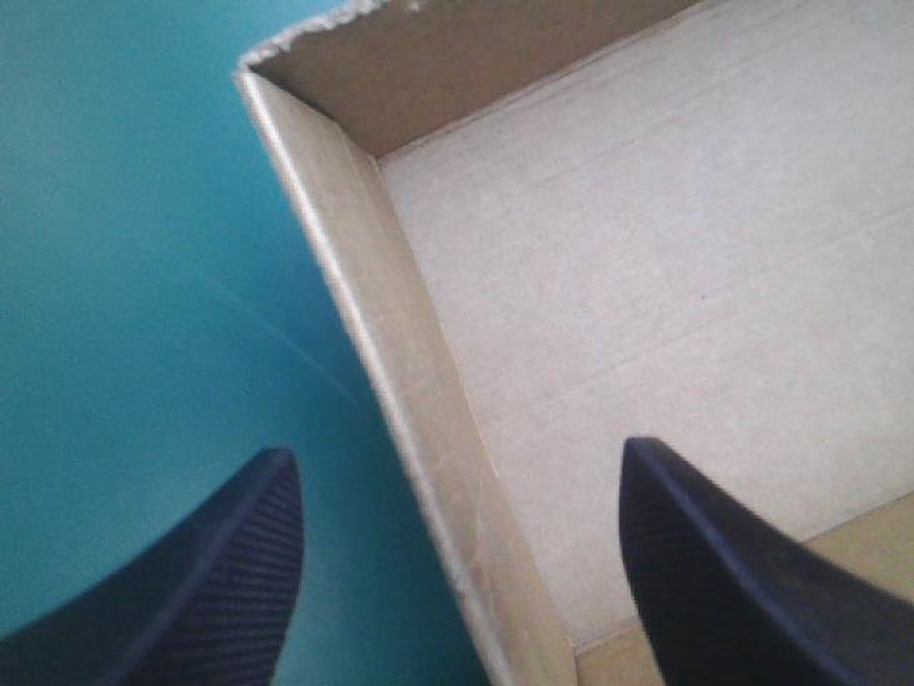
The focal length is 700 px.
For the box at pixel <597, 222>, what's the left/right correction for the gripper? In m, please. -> 0.051 meters right.
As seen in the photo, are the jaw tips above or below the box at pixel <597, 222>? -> Below.
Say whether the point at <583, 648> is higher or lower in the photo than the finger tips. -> Lower.
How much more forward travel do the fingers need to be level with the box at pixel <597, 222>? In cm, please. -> 13.8 centimeters.
